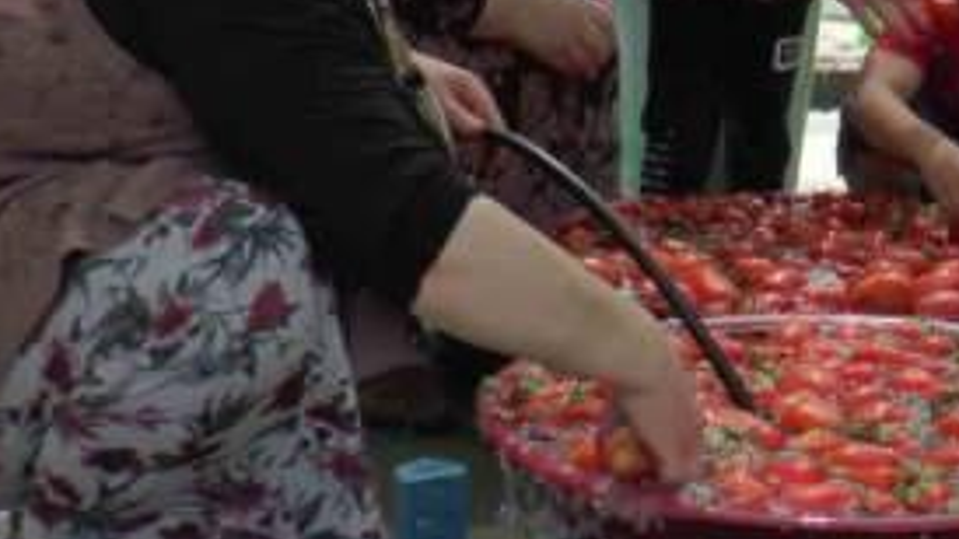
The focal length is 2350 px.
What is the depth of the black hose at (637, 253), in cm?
240.0
